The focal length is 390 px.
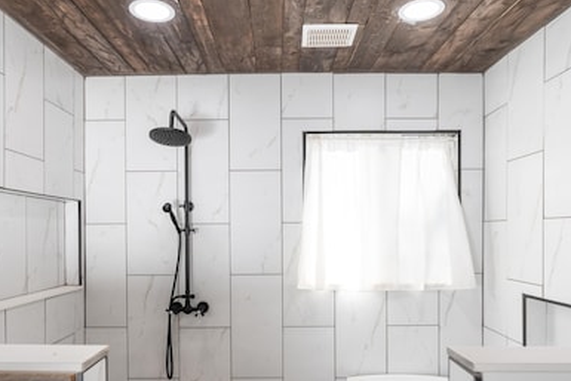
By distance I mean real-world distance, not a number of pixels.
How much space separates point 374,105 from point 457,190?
0.69 m

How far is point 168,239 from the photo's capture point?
7.43 feet

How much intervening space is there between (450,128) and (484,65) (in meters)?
0.36

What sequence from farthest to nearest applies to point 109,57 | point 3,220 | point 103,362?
point 109,57, point 3,220, point 103,362

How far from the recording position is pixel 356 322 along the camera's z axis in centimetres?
222

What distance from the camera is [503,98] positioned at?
2190 mm

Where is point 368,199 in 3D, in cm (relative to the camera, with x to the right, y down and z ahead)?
(48, 6, 229)

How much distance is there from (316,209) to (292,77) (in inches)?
30.4

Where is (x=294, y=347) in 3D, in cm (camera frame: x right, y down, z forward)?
(5, 92, 219)

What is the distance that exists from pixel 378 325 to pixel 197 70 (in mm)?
1786

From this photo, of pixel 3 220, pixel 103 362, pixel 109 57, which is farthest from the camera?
pixel 109 57

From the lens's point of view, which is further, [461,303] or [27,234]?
[461,303]

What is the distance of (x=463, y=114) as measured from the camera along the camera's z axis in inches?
93.9

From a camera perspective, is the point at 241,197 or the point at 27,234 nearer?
the point at 27,234

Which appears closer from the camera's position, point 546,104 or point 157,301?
point 546,104

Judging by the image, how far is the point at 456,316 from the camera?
2.25 metres

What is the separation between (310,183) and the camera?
2.29 meters

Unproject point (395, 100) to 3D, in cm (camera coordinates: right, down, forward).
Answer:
(63, -50, 237)

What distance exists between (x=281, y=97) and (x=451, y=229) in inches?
48.5

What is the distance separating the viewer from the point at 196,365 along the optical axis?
7.12 feet

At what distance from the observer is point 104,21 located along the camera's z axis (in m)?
1.78

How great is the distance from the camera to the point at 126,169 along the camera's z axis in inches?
90.8

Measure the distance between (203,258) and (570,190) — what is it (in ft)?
5.87
